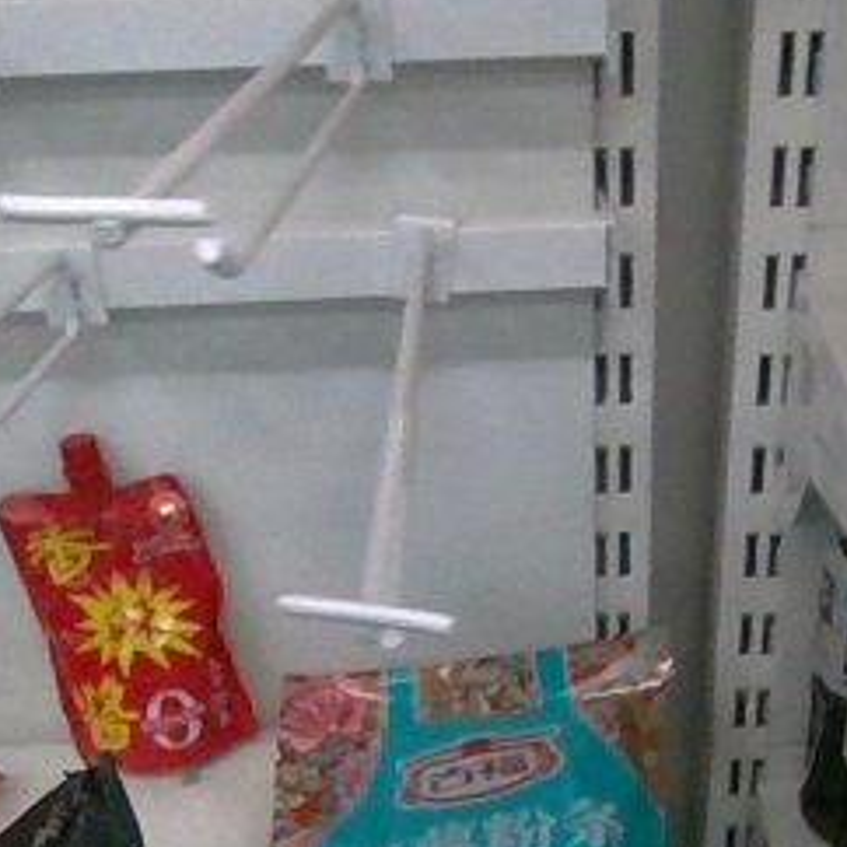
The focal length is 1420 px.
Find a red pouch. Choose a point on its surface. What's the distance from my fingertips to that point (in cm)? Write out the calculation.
Where the fingertips would meet: pixel (697, 829), depth ~ 10.0 cm
Red pouch: pixel (113, 554), depth ~ 66.4 cm
Forward = object depth - fingertip depth = 66.4 - 10.0 = 56.4 cm
Right of the fingertips ~ -22.5 cm
Down from the fingertips ~ -0.2 cm
Total distance = sqrt(forward**2 + right**2 + down**2) = sqrt(56.4**2 + (-22.5)**2 + (-0.2)**2) = 60.7 cm
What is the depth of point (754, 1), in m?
0.577
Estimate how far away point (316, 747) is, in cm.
69.3
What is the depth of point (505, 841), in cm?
59.3
